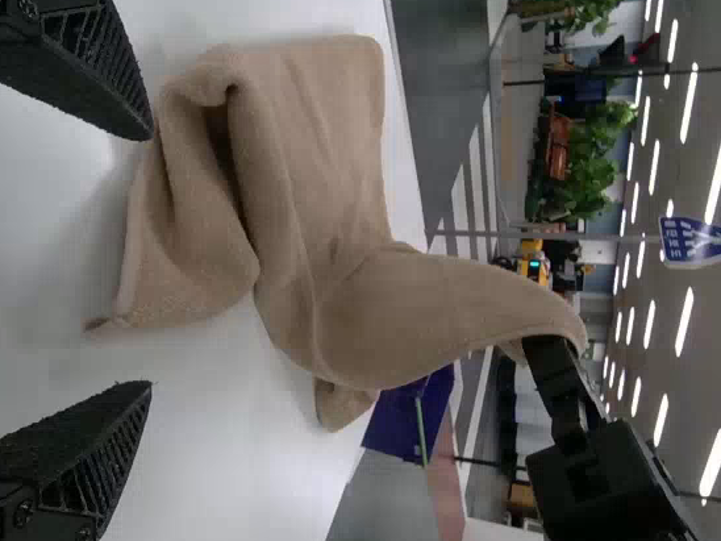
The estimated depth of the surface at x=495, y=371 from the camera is 7876mm.
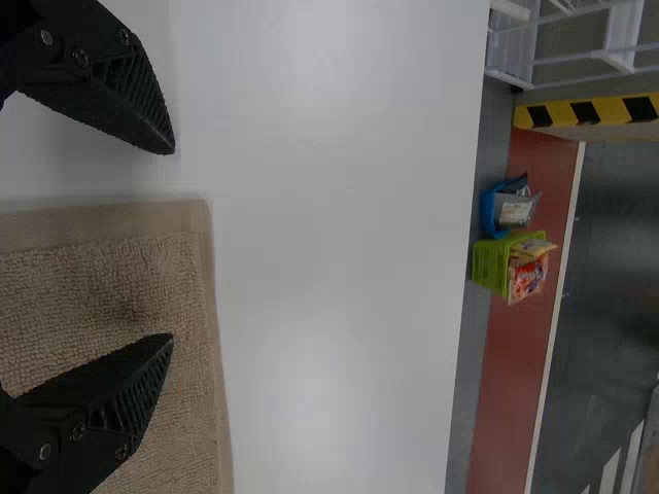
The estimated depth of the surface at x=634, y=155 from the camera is 3175mm.
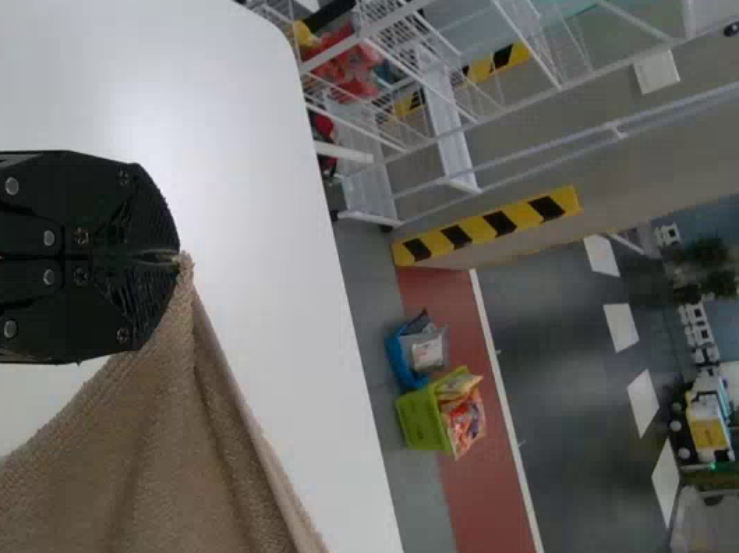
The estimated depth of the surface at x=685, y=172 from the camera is 1821mm.
